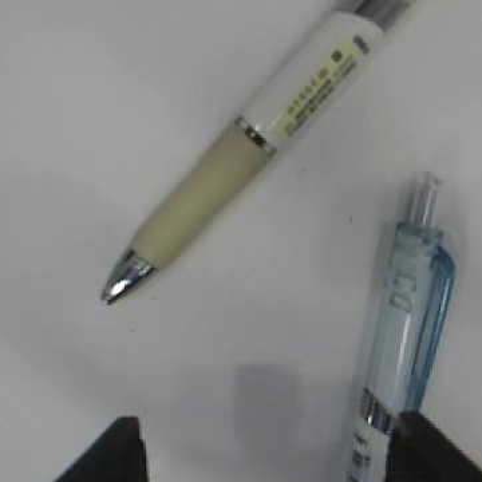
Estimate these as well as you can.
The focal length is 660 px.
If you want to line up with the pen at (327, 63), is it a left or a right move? Right.
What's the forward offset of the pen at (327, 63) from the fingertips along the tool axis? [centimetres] 5.0 centimetres.
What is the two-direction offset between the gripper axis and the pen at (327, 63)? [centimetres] Right 1.5 centimetres, up 6.0 centimetres.
